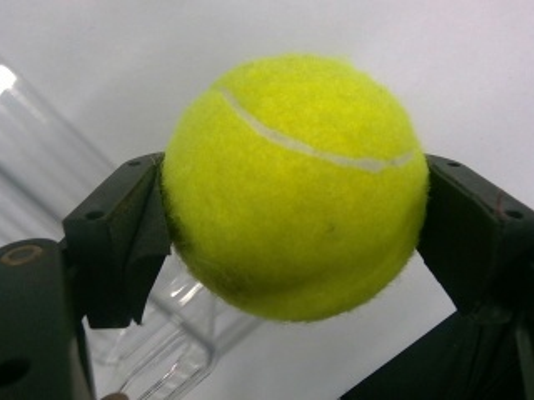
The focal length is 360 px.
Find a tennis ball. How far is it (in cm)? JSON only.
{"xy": [294, 179], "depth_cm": 7.5}
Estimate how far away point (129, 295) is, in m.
0.079
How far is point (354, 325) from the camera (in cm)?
22.4
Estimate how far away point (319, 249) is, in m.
0.077
